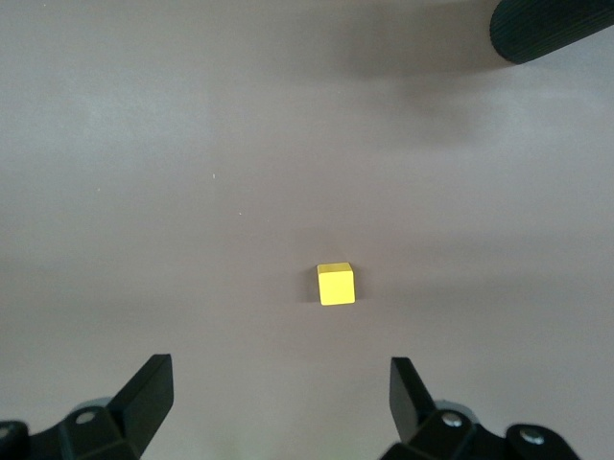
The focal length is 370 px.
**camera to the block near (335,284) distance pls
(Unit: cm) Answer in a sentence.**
From where the picture was taken, the block near (335,284) is about 53.6 cm away.

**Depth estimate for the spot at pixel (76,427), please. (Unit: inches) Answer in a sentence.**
Along the camera's viewing axis, the spot at pixel (76,427) is 4.1 in out.

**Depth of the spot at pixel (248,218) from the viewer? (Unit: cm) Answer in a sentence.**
From where the picture was taken, the spot at pixel (248,218) is about 56.4 cm away.

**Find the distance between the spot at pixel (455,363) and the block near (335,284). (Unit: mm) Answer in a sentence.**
The 3D distance between the spot at pixel (455,363) and the block near (335,284) comes to 264 mm.

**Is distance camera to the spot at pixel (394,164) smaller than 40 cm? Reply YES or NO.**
NO

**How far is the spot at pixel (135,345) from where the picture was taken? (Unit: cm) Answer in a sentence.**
From where the picture was taken, the spot at pixel (135,345) is about 60.1 cm away.

